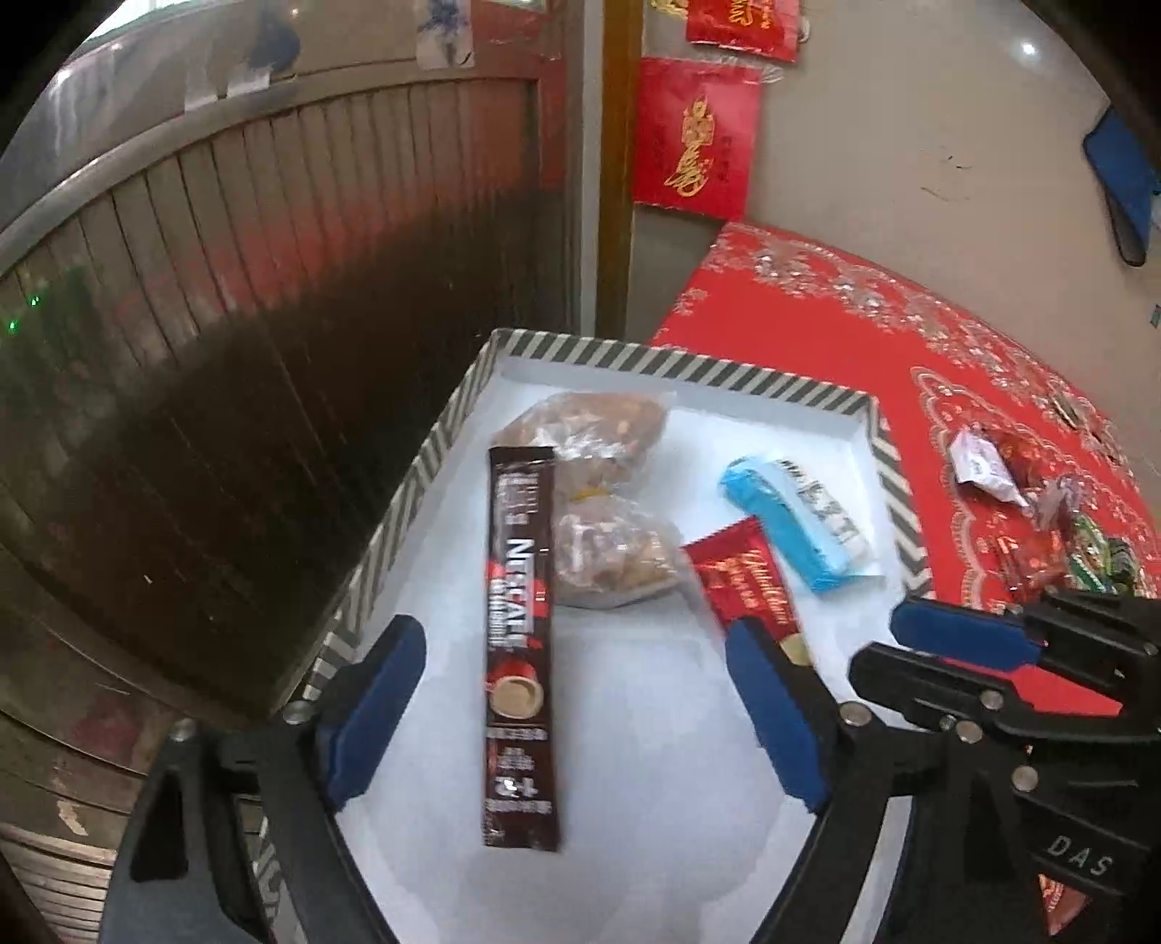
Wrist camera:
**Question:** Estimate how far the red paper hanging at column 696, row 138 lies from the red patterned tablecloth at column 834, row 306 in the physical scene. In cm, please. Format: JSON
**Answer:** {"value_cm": 34.7}

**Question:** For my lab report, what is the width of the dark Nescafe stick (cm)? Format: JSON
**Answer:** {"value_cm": 2.2}

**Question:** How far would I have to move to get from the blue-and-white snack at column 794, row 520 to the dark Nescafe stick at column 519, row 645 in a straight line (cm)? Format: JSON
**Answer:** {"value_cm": 12.3}

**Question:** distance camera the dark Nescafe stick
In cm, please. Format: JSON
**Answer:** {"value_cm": 13.9}

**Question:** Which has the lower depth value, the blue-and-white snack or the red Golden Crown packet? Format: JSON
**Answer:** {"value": "red Golden Crown packet"}

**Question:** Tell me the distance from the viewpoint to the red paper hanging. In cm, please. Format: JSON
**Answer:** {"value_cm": 46.3}

